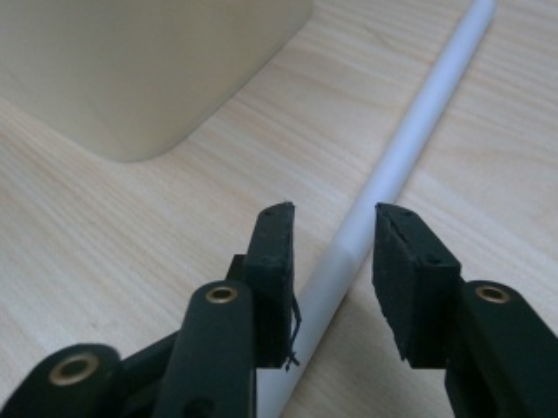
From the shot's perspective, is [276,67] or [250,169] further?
[276,67]

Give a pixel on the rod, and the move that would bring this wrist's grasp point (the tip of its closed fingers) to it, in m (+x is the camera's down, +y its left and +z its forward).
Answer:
(421,122), offset (-0.043, -0.041, 0.035)

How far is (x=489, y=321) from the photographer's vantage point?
0.197ft

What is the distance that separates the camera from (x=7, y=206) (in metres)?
0.15

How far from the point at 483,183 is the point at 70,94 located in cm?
14.7

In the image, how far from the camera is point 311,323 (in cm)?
11.2

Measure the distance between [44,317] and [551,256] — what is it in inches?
6.64

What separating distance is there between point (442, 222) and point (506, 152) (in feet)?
0.14

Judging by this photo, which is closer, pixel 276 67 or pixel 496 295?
pixel 496 295

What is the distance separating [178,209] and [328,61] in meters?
0.10

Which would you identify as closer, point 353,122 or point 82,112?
point 82,112

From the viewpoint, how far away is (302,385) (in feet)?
0.36

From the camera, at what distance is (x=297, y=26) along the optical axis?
0.613 feet

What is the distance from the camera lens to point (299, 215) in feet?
0.45

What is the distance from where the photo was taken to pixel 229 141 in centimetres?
15.8

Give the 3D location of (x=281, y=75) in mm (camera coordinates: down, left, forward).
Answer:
(-62, -1, 175)

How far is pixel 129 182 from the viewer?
0.497 feet

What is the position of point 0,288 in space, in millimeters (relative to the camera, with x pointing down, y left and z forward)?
(27, 95, 134)
